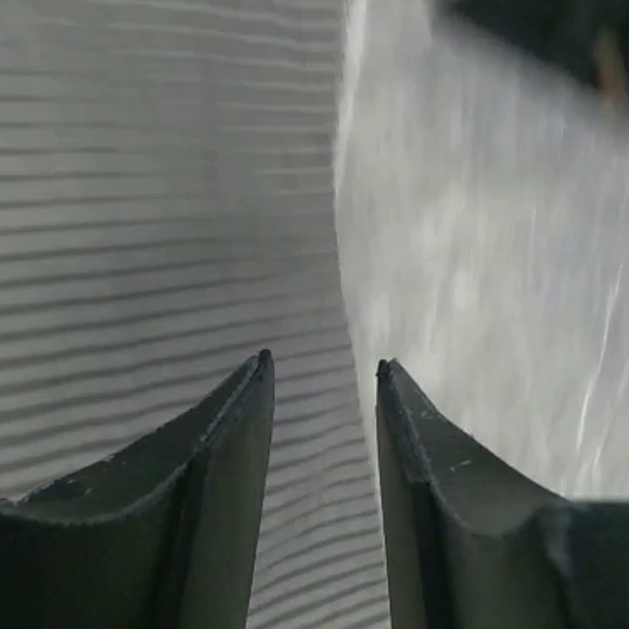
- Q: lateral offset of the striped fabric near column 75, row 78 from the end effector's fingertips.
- left by 3.9 in
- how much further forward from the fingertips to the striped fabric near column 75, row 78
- 5.3 in
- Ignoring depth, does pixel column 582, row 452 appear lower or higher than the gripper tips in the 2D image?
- lower
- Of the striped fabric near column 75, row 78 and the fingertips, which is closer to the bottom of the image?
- the fingertips
